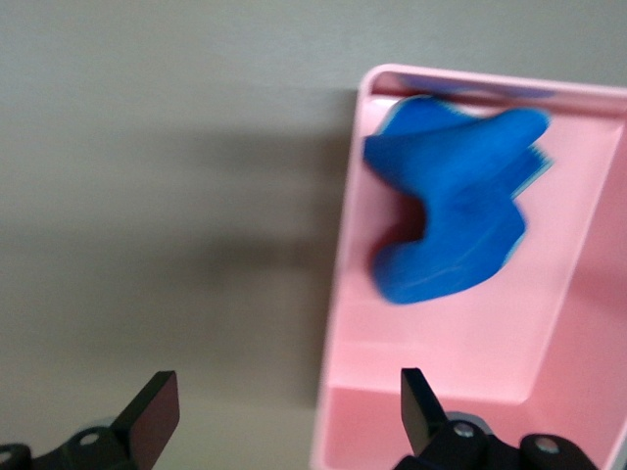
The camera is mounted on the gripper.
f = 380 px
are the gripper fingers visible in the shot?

Yes, two of them show at the bottom edge.

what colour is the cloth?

bright blue

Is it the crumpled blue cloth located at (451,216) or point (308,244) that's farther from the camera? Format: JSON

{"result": "point (308,244)"}

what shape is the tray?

It's rectangular with rounded corners.

